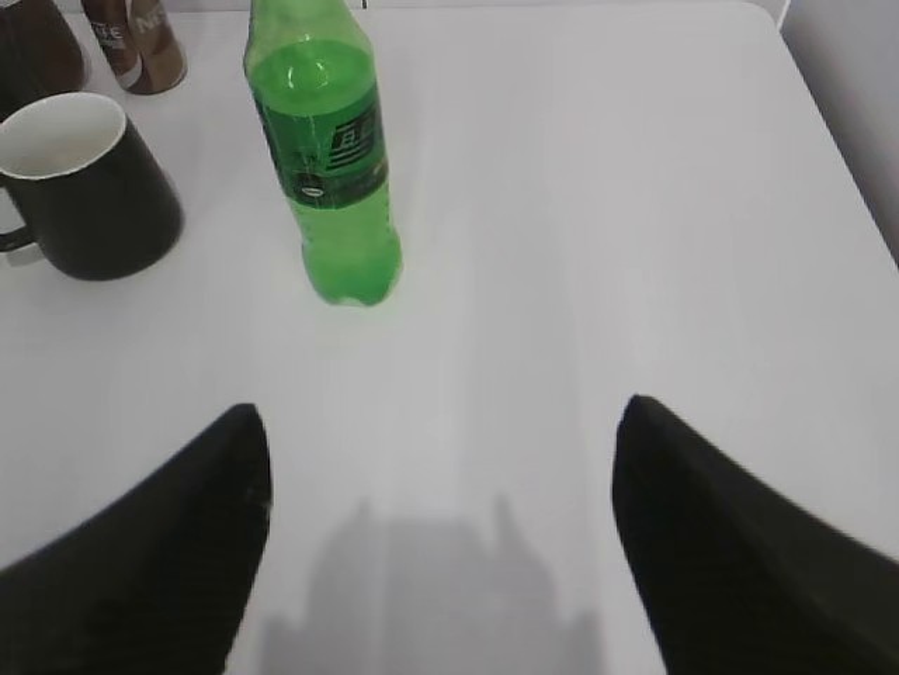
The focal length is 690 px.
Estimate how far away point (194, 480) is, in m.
0.092
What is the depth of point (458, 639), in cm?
30.8
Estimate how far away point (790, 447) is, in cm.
35.5
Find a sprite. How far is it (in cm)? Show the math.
Position in the image: (325, 156)
Edge pixels: (272, 158), (384, 142)
Apparent size = sqrt((384 - 272)**2 + (158 - 142)**2) = 113 px
True size ~ 5.5 cm
Distance from the camera = focal length * true size / apparent size = 690 * 5.5 / 113 = 33.6 cm
